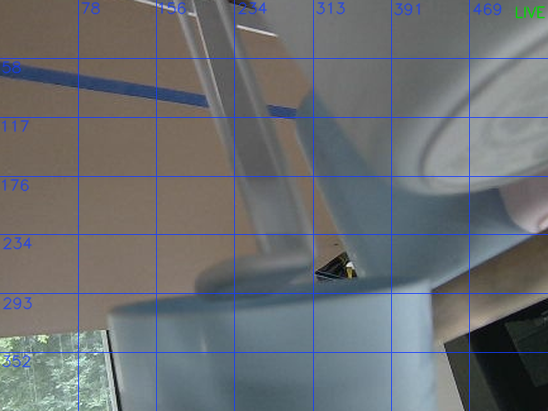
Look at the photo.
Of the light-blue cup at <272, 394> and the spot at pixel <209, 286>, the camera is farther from the spot at pixel <209, 286>.
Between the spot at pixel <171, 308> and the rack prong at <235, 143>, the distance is 3 inches.
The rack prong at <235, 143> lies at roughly 7 inches from the camera.
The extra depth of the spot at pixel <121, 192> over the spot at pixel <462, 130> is 12 inches.
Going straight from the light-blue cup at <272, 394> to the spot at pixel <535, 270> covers 3 inches.
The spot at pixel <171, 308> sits 4 inches from the camera.
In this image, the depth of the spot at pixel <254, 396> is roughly 4 inches.
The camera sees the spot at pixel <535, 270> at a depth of 5 inches.
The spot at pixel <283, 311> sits 4 inches from the camera.
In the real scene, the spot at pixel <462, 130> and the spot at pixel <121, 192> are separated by 13 inches, point to point.
